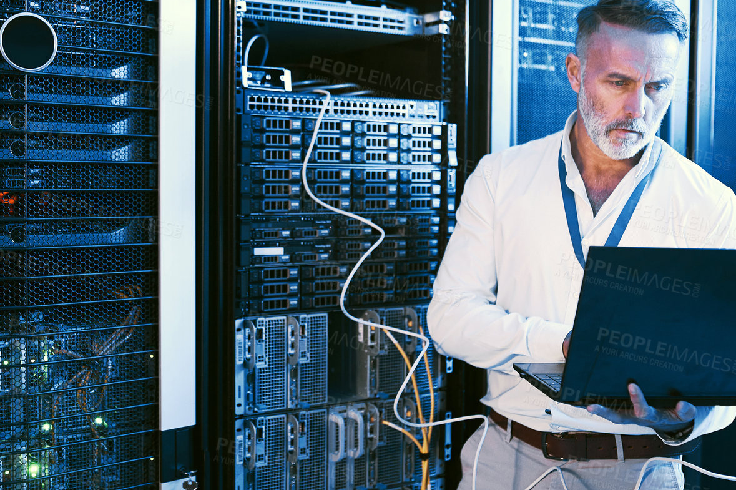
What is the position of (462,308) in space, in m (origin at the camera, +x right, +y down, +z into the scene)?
(0.19, 0.12, 1.46)

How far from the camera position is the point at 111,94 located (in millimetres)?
1397

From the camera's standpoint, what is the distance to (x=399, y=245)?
1723 millimetres

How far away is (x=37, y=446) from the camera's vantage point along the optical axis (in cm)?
137

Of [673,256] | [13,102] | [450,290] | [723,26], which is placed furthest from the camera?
[723,26]

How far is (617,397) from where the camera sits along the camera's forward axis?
1113 millimetres

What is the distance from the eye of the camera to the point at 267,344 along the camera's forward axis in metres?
1.56

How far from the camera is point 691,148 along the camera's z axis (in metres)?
2.04

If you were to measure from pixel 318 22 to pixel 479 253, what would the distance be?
612mm

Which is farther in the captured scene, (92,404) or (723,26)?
(723,26)

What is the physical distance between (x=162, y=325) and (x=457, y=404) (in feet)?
2.50

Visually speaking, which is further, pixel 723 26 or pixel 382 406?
pixel 723 26

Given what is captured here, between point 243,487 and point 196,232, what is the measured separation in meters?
0.55

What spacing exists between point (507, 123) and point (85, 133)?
0.97 meters

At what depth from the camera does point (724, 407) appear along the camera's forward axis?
139cm

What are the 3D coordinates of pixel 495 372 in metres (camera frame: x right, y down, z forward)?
(0.26, 0.26, 1.53)

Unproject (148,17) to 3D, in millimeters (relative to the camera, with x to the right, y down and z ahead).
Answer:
(-434, -450, 1418)

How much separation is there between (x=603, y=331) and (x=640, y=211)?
49 centimetres

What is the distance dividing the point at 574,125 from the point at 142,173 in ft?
2.98

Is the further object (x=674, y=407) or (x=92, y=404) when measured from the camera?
(x=92, y=404)

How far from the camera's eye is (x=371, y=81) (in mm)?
2031

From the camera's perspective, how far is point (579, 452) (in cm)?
140

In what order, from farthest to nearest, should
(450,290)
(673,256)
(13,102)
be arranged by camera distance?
1. (450,290)
2. (13,102)
3. (673,256)
